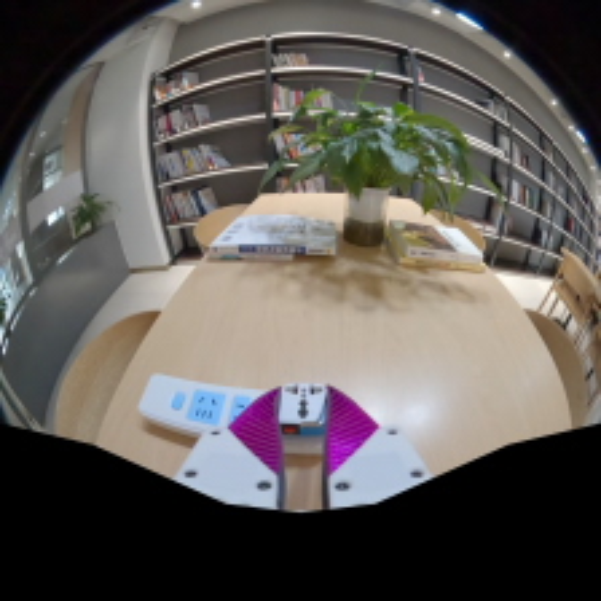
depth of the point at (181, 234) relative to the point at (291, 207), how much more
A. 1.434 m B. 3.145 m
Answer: A. 1.434 m
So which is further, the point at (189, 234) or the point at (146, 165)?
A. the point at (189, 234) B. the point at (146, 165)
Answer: A. the point at (189, 234)
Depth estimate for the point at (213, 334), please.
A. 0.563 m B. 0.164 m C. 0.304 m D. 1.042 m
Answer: C. 0.304 m
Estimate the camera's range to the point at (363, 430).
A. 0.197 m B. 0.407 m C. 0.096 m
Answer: C. 0.096 m
